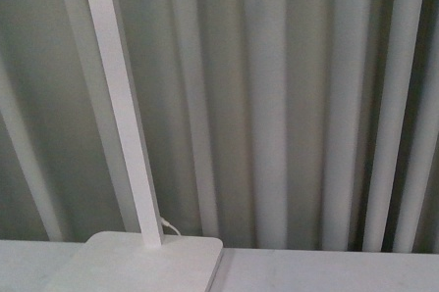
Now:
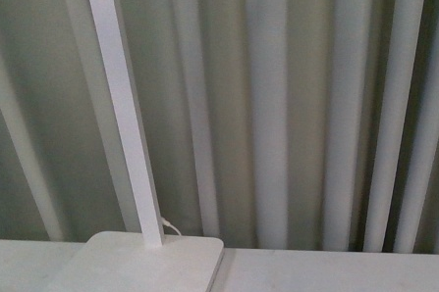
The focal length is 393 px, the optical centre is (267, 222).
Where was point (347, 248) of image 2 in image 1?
[346, 248]
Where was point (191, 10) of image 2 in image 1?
[189, 10]
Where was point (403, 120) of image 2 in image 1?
[401, 119]
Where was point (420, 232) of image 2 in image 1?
[419, 232]
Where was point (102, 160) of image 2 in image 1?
[101, 160]
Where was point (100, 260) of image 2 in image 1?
[100, 260]
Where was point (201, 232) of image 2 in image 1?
[201, 232]
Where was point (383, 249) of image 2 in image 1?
[382, 249]
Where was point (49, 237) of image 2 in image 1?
[48, 237]
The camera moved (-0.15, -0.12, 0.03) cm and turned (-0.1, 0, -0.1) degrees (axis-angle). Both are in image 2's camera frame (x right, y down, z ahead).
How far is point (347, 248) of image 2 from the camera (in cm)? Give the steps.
In image 1: (346, 248)
Lens distortion: small
Corrected for the turn = (346, 248) rotated by (0.1, 0, 0.1) degrees = (346, 247)
Disparity in x = 346 - 347 = -1 px, too small to triangulate
Depth by eye ≈ 61.8 cm
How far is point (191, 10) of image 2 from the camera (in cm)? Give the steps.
In image 1: (189, 10)
Lens distortion: small
Corrected for the turn = (189, 10) rotated by (0.1, 0, 0.1) degrees = (189, 9)
Disparity in x = 189 - 191 = -2 px, too small to triangulate
Depth by eye ≈ 46.9 cm
